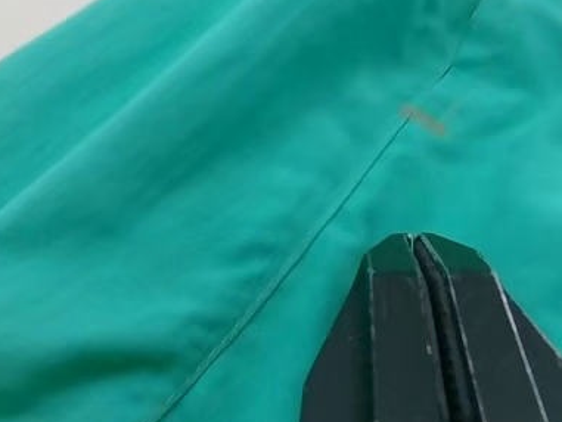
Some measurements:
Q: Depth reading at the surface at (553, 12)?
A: 11.5 centimetres
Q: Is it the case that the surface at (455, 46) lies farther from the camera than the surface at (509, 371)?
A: Yes
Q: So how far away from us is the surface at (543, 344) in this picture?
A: 6.4 centimetres
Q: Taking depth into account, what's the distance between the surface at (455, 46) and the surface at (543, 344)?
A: 7.2 centimetres
